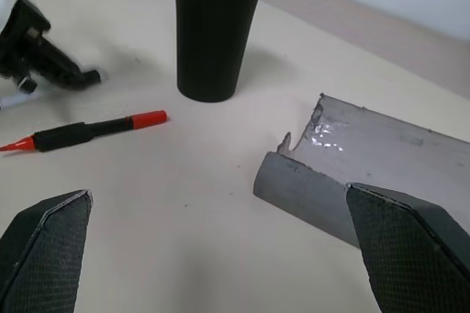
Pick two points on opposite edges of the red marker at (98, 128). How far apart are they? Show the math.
Actual size ~ 12.9 cm
Edge pixels: (5, 151), (165, 112)
Apparent size = sqrt((165 - 5)**2 + (151 - 112)**2) = 165 px
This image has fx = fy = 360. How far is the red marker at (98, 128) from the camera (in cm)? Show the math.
Depth = focal length * actual size / apparent size = 360 * 12.9 / 165 = 28.1 cm
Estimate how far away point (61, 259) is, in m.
0.078
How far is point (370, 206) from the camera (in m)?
0.090
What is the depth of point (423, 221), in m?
0.071
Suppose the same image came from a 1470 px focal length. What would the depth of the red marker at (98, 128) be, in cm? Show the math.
Depth = focal length * actual size / apparent size = 1470 * 12.9 / 165 = 114.9 cm
